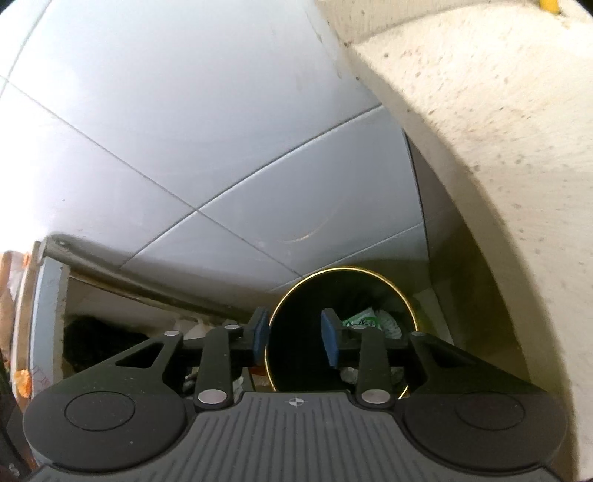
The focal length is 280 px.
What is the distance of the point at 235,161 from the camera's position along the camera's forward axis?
0.238 m

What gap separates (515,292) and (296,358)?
0.424 metres

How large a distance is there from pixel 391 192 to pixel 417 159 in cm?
7.8

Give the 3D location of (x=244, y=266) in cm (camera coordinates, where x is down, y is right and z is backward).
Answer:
(2.1, -7.7, -40.3)

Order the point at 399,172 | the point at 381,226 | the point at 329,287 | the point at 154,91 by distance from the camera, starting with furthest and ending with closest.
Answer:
the point at 329,287 > the point at 381,226 > the point at 399,172 > the point at 154,91

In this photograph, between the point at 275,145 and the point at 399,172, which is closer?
the point at 275,145

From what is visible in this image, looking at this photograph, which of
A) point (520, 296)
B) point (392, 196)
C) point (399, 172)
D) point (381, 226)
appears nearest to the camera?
point (520, 296)

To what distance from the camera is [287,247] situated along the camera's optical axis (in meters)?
0.383

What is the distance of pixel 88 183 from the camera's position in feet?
0.674

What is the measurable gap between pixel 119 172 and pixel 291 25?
0.629 feet

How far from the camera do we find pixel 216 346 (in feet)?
0.266

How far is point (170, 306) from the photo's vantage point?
15.47 inches

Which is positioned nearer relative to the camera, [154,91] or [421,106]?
[421,106]

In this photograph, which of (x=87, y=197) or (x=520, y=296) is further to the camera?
(x=87, y=197)

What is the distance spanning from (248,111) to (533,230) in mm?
202

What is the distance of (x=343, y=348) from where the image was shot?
0.294 ft

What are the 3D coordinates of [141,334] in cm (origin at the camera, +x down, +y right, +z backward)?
(19.3, -36.2, -55.1)

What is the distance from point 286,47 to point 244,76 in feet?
0.121

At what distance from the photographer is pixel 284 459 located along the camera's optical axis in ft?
0.127

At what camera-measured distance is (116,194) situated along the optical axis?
0.757 feet

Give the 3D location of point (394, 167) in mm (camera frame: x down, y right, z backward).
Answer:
(-92, 107, -280)

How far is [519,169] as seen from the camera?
0.072m

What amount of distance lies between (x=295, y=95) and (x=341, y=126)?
5.4cm
